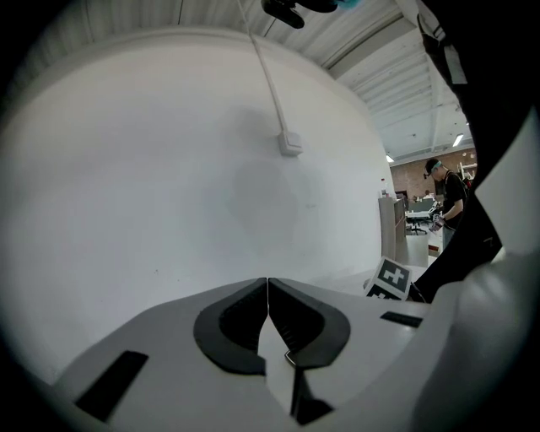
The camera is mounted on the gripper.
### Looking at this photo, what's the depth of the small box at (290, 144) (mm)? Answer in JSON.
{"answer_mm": 434}

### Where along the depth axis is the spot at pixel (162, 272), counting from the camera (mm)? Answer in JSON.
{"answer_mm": 274}

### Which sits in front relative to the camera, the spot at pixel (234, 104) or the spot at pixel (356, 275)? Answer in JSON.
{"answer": "spot at pixel (234, 104)"}

